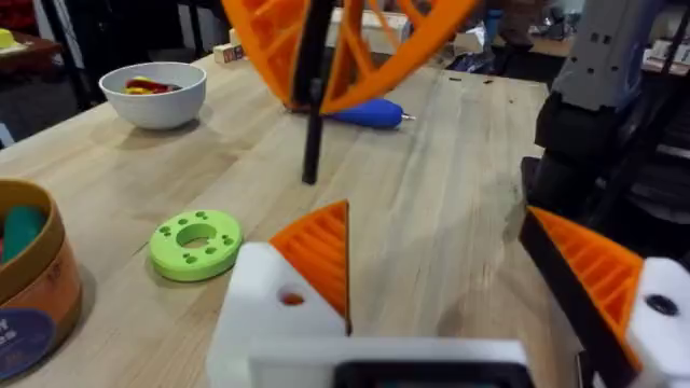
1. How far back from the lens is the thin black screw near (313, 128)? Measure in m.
Around 0.134 metres
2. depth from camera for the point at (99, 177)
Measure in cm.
Around 50.2 centimetres
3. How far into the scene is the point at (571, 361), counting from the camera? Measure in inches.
Around 12.5 inches
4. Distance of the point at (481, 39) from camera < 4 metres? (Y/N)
Y
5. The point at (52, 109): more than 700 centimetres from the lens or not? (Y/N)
N
